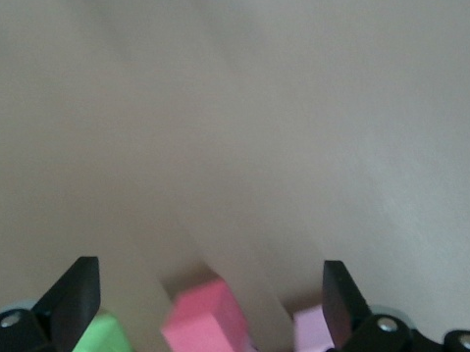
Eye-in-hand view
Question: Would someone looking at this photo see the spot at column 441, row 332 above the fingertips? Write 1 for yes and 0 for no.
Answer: 0

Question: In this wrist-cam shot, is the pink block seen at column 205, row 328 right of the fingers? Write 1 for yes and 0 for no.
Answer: 0

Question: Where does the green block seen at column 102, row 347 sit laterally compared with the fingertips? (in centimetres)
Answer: Left 13.7 centimetres

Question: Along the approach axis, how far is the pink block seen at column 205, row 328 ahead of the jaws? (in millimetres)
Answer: About 191 millimetres

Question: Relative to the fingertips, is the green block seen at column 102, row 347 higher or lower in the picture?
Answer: Lower

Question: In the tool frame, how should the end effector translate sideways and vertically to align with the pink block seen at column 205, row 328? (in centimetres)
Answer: Left 1.9 centimetres and down 14.2 centimetres

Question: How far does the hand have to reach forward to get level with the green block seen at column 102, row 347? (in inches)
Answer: About 9.3 inches

